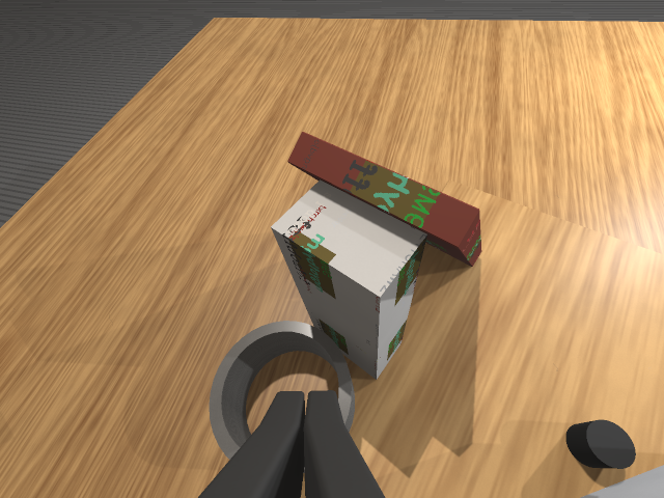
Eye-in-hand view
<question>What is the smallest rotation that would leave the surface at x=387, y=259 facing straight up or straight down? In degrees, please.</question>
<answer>0°.</answer>
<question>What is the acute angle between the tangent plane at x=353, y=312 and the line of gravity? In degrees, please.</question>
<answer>0°.</answer>
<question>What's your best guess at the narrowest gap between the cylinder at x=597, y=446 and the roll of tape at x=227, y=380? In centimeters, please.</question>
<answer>14.1 cm.</answer>
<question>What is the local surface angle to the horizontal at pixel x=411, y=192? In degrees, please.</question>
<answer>33°.</answer>
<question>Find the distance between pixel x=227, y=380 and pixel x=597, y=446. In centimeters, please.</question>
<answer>23.0 cm.</answer>
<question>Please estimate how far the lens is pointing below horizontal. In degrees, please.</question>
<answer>56°.</answer>
